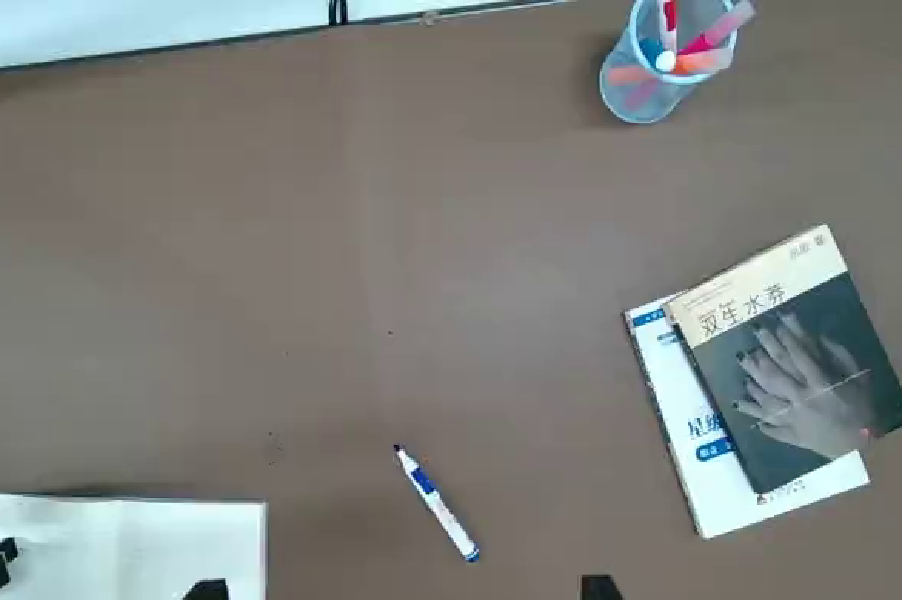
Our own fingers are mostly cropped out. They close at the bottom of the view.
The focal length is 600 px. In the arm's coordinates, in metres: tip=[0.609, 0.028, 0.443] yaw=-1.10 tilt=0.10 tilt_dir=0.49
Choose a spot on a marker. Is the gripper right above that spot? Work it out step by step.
Marker: pixel (437, 503)
Where the gripper would land: (438, 422)
Offset right in the picture: about -0.001 m
Offset up in the picture: about -0.078 m
Picture right, in the arm's axes = (cos(yaw), sin(yaw)) = (cos(-1.10), sin(-1.10)) = (0.454, -0.891)
Picture up, in the arm's axes = (-sin(yaw), cos(yaw)) = (0.891, 0.454)
Move = offset right * picture right + offset up * picture up = -0.001 * (0.454, -0.891) + (-0.078) * (0.891, 0.454) = (-0.070, -0.035) m
Target = tip + move = (0.609, 0.028) + (-0.070, -0.035) = (0.539, -0.007) m
Length of the move = sqrt((-0.070)^2 + (-0.035)^2) = 0.078 m
Lined up (within 0.02 m)? 0.078 >= 0.02, so no
